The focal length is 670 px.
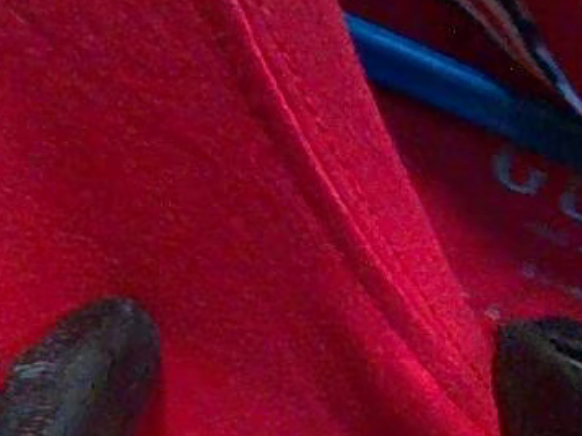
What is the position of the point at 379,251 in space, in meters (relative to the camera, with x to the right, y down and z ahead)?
(0.012, 0.005, 0.087)

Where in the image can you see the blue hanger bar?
(508, 116)

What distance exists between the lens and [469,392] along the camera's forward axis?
0.091m

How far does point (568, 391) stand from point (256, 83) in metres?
0.051

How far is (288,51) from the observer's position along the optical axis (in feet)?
0.268

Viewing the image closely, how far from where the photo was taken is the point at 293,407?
0.099 meters

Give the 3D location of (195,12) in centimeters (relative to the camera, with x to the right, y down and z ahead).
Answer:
(-1.1, -2.4, 7.9)

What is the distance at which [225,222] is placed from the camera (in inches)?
3.50

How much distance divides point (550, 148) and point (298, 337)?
1.80 inches

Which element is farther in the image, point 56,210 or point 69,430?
point 56,210

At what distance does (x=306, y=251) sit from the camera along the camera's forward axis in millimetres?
87

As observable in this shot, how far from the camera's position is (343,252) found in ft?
0.281

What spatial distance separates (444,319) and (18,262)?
0.062 meters

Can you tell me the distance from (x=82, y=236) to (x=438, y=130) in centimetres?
5.5

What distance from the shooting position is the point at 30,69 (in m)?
0.087

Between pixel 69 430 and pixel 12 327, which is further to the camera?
pixel 12 327

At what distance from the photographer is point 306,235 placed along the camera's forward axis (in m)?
0.086
